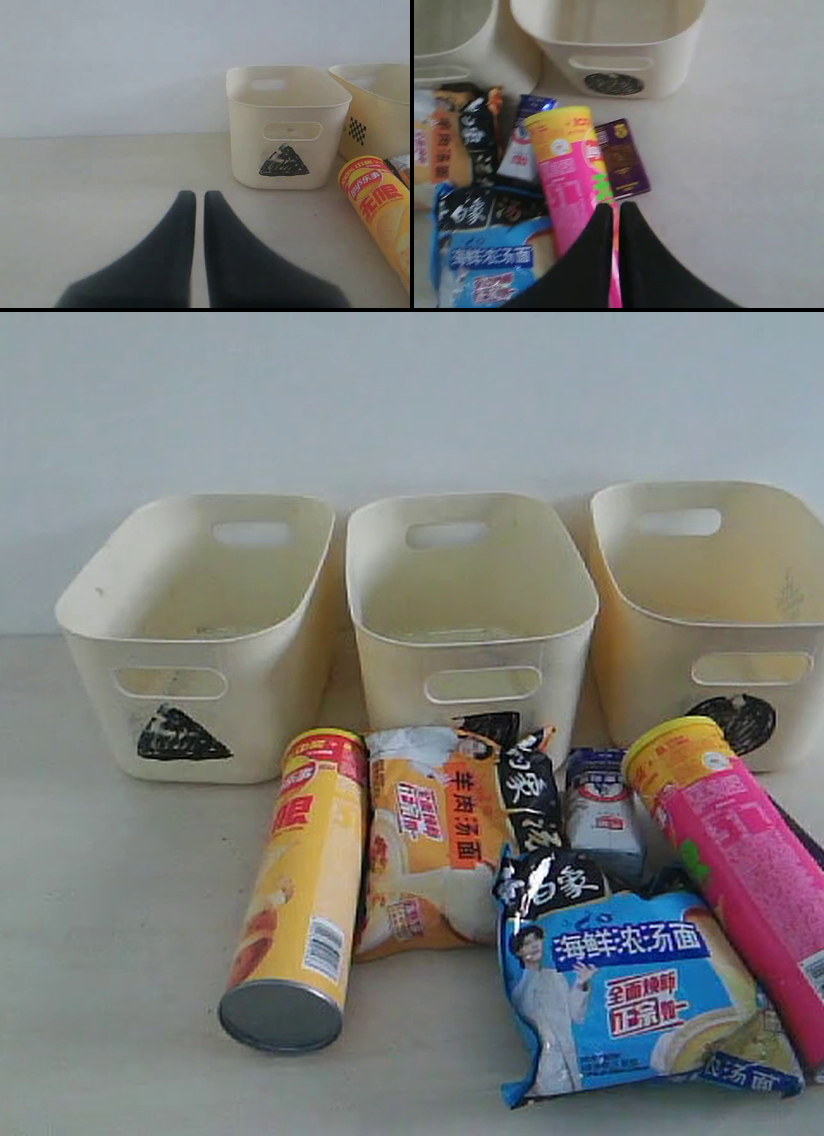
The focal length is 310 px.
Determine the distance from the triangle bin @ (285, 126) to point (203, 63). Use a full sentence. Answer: Taking depth into account, the triangle bin @ (285, 126) and point (203, 63) are 9.5 inches apart.
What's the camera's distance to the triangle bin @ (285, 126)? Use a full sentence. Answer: Relative to the camera, the triangle bin @ (285, 126) sits at a depth of 17.9 inches.
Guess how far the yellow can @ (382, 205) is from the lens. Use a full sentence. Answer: The distance from the camera to the yellow can @ (382, 205) is 14.2 inches.
